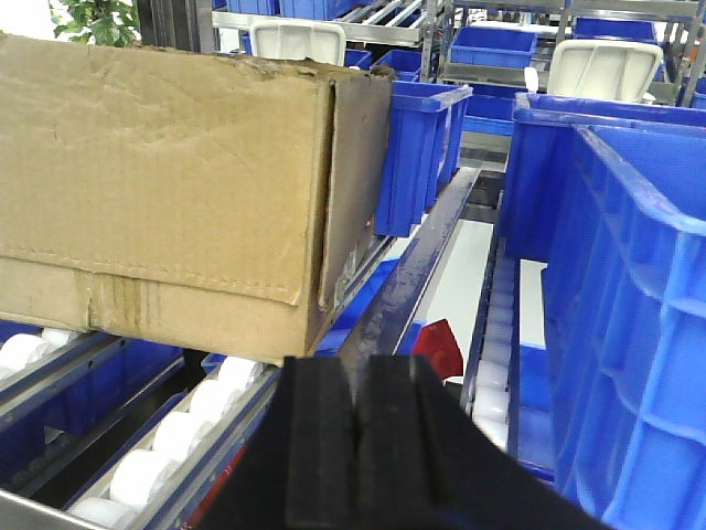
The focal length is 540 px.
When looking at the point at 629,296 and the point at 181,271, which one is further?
the point at 181,271

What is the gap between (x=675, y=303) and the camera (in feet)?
0.648

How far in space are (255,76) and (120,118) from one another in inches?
3.73

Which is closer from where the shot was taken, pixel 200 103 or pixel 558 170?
pixel 200 103

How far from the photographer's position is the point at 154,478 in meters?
0.297

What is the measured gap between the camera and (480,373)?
434 mm

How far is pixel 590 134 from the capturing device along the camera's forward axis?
1.546 ft

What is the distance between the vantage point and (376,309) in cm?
47.0

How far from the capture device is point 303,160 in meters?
0.340

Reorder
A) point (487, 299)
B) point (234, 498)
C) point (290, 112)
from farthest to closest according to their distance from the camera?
point (487, 299) > point (290, 112) > point (234, 498)

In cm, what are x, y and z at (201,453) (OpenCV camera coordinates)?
(-9.0, 12.2, 32.5)

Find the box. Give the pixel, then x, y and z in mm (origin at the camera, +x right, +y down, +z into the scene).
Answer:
(186, 187), at (-108, -39, 358)

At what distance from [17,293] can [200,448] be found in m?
0.199

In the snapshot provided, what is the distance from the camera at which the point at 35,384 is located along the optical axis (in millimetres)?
394

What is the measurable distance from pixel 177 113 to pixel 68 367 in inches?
8.57

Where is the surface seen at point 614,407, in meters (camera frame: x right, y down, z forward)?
(0.116, 0.071, 0.243)

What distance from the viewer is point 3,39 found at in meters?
0.348

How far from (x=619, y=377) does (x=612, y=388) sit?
15 mm
